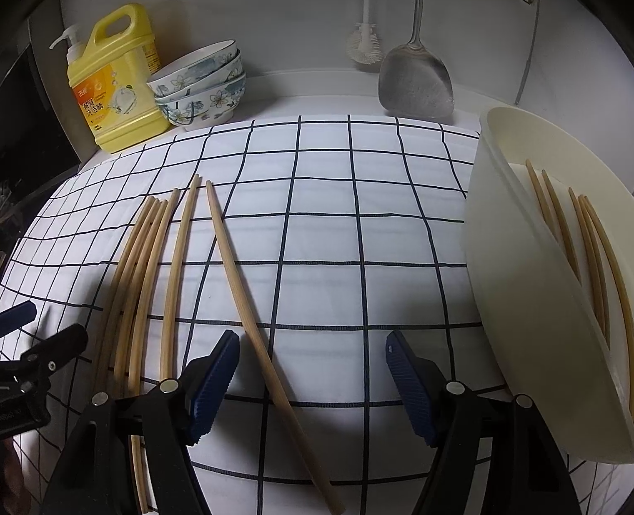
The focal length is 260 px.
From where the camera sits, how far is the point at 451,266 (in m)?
0.14

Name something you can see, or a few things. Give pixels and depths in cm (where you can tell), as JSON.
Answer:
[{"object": "cream tray", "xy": [516, 291], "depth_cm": 8.1}, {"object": "checked cloth", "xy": [353, 225], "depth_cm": 16.5}, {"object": "hanging metal spatula", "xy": [416, 87], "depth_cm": 23.1}, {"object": "yellow detergent jug", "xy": [111, 87]}]

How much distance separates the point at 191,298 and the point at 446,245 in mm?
164

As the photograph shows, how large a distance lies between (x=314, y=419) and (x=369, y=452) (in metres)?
0.03

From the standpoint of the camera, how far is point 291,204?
0.18 meters

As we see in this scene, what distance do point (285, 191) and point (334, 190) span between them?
37 mm

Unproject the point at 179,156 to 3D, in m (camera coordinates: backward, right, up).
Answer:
(-0.223, -0.140, 0.107)

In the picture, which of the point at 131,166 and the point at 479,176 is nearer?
the point at 479,176

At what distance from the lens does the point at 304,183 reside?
0.19 m

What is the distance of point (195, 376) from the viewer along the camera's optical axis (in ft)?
0.25

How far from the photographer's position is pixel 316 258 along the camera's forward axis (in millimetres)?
150

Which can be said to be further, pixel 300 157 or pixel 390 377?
pixel 300 157

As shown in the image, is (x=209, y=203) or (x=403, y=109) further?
(x=403, y=109)

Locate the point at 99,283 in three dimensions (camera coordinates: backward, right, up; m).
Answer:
(-0.144, -0.167, -0.016)

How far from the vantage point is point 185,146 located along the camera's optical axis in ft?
0.75

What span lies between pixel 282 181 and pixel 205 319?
118 millimetres

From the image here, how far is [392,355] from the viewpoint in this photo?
10.5cm

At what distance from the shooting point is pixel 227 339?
103 millimetres
